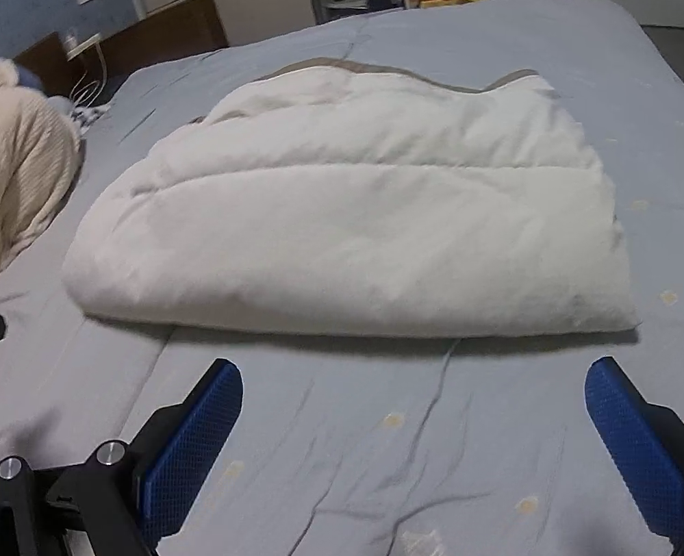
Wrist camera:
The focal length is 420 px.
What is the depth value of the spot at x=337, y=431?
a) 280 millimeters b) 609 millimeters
a
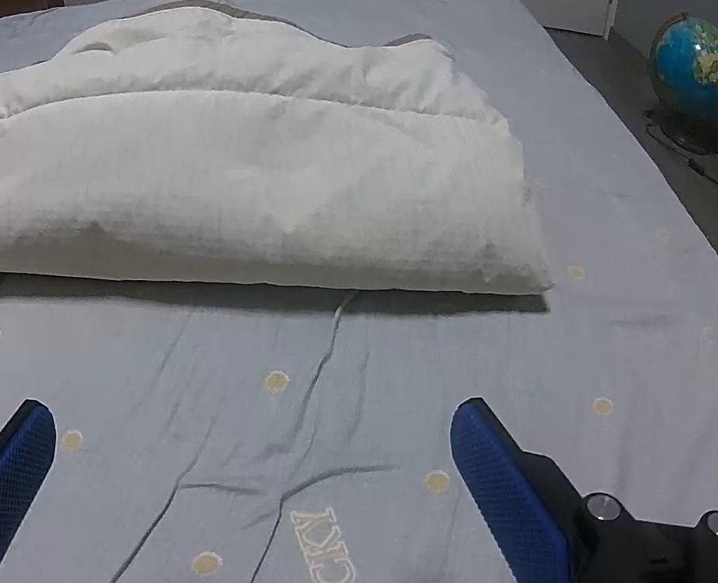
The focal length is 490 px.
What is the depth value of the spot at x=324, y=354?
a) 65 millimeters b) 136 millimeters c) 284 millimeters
c
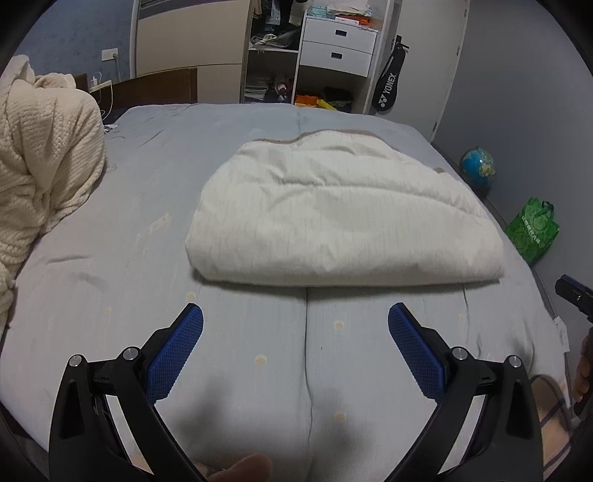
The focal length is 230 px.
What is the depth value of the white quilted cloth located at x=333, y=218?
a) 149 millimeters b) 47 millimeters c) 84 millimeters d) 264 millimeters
d
